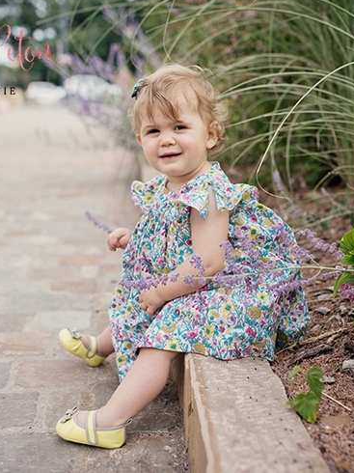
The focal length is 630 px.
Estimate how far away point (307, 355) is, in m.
1.727
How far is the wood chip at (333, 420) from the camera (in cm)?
138.8
